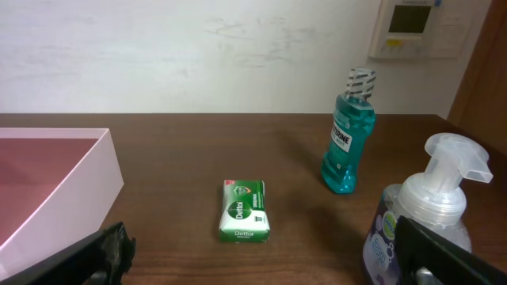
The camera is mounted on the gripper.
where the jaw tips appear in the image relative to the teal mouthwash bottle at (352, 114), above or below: Below
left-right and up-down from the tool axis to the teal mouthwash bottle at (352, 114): Right 129 millimeters, down 34 millimeters
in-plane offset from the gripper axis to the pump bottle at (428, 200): Right 134 millimeters, down 49 millimeters
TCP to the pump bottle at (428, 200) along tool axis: 86 millimeters
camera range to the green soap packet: 290 millimeters
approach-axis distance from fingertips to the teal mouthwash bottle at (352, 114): 244 millimeters
